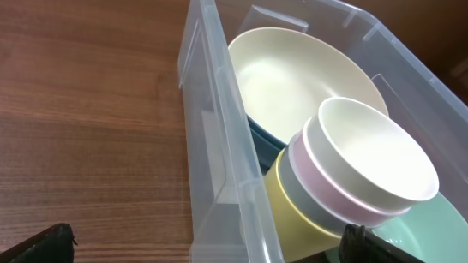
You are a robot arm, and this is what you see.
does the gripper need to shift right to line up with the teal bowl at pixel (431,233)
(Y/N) Y.
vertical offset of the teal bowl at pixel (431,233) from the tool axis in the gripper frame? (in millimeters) Move the gripper 120 millimeters down.
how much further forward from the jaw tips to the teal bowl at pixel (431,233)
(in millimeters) The teal bowl at pixel (431,233): 122 millimeters.
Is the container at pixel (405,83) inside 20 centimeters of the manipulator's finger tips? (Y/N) N.
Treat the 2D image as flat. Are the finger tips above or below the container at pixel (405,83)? In the 2D image, the finger tips are below the container at pixel (405,83).
